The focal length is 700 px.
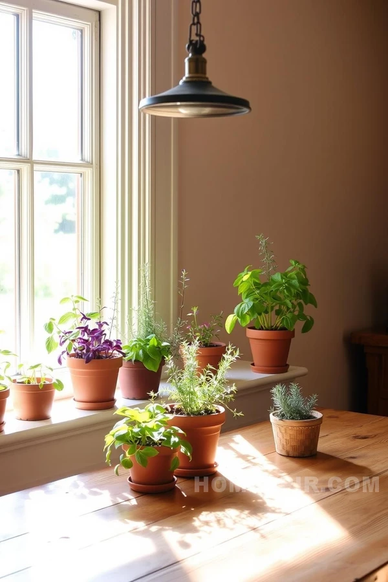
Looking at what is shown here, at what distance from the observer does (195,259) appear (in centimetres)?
312

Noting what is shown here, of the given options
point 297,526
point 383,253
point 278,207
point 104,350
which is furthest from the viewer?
point 383,253

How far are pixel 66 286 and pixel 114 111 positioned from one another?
0.72 meters

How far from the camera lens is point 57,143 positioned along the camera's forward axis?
2.67 m

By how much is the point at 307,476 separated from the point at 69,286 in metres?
1.33

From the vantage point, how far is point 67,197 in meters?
2.73

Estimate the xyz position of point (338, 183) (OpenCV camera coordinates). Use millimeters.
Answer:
(831, -615, 4016)

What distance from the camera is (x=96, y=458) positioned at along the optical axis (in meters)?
2.40

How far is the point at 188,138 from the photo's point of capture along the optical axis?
9.98ft

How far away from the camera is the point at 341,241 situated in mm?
4086

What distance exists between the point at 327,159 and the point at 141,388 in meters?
2.00

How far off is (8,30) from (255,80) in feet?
4.26

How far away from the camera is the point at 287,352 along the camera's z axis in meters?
3.03

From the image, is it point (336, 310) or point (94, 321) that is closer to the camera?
point (94, 321)

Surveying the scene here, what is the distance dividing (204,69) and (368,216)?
2900 mm

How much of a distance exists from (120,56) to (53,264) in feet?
2.81

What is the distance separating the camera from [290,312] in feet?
9.66

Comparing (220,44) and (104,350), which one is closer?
(104,350)

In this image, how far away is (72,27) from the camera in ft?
8.89

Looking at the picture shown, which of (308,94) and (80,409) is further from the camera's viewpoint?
(308,94)

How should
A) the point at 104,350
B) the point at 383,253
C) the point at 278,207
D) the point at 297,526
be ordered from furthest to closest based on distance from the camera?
the point at 383,253, the point at 278,207, the point at 104,350, the point at 297,526

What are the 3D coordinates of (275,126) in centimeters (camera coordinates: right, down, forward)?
(41, -83, 352)

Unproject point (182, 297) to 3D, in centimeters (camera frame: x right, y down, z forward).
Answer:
(-5, 3, 305)
